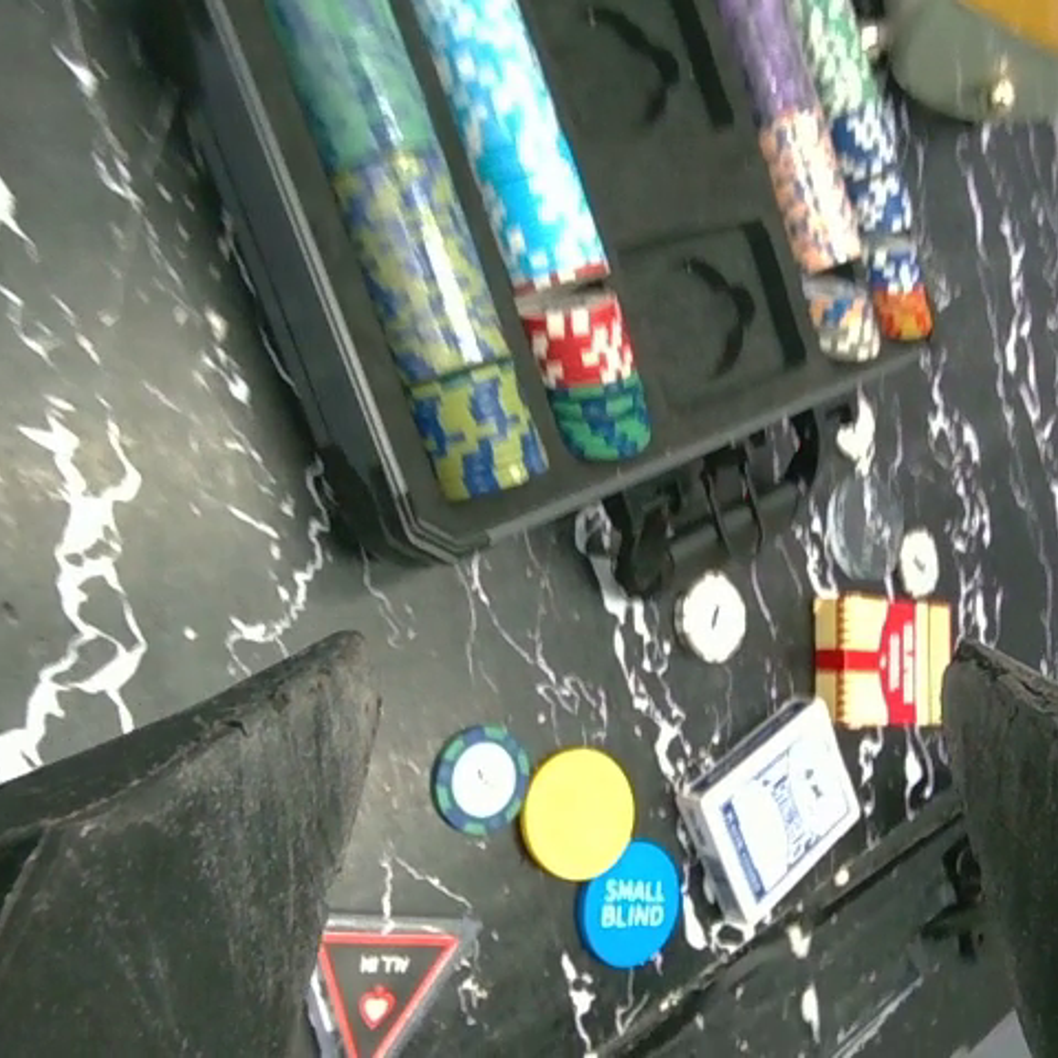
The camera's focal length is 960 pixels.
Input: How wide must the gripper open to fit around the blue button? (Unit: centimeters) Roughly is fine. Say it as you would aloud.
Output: Five centimetres.
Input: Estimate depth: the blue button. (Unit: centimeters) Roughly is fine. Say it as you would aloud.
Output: Forty centimetres.
